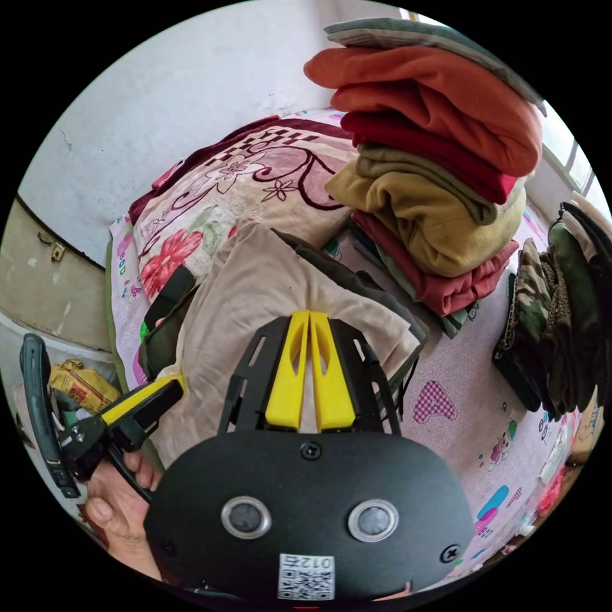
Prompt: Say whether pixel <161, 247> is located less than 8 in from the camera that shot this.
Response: no

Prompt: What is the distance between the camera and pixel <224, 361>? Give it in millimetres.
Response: 165 mm

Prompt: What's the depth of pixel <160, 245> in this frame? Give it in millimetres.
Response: 455 mm

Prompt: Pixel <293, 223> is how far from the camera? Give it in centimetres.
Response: 41.3 cm

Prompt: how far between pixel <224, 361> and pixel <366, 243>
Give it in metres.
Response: 0.358 m

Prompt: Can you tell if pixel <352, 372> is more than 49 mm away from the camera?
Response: yes

